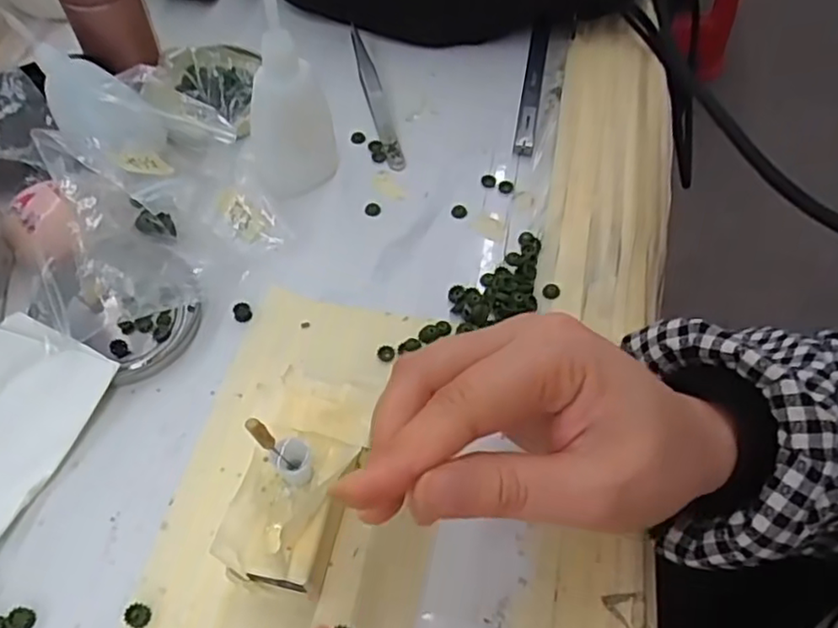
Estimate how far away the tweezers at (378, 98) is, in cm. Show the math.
Opposite edges: (354, 27), (398, 171)
Actual span across the view ≈ 9.2 cm
Span in pixels = √((398 - 354)² + (171 - 27)²) = 151 px
Focal length ≈ 640 px
Distance = focal length · actual span / span in pixels = 640 · 9.2 / 151 = 39.0 cm
